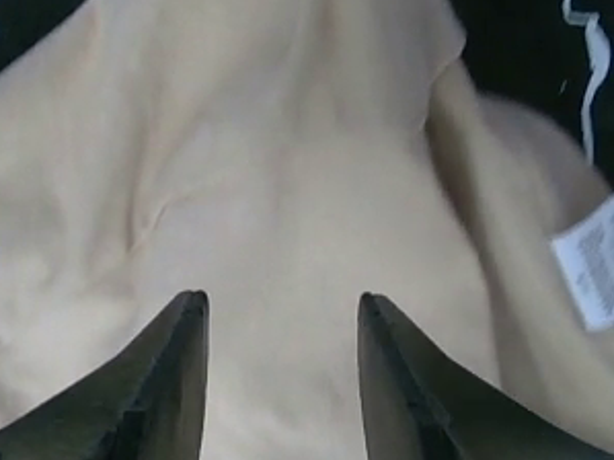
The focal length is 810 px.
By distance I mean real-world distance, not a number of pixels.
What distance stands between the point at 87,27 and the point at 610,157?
0.14m

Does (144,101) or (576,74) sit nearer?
(576,74)

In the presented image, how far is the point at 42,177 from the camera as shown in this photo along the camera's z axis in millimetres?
233

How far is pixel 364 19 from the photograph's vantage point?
0.610 feet

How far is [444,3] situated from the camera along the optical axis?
190mm

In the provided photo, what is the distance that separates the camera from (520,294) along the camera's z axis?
200 mm

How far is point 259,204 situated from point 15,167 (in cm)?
7.6

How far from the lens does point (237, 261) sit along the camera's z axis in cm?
22.4

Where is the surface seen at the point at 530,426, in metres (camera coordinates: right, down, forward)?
(0.024, 0.021, 0.088)

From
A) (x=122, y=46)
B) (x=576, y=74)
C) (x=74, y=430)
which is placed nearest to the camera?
(x=74, y=430)

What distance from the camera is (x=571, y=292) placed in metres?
0.19

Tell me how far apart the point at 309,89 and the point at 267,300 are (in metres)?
0.06

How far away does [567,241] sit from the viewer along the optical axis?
0.19 m

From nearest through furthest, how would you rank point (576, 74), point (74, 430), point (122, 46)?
point (74, 430)
point (576, 74)
point (122, 46)

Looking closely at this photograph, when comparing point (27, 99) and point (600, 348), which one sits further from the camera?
point (27, 99)

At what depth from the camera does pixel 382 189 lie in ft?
0.66

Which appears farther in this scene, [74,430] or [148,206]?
[148,206]

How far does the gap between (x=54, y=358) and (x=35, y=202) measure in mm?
55

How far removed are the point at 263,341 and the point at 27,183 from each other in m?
0.08

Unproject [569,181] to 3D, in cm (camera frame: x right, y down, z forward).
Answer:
(6.3, -1.2, 19.4)

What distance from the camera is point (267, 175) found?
0.21 m

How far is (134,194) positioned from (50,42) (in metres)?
0.05

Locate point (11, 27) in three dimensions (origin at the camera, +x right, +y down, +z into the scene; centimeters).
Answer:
(-8.5, -5.8, 22.8)
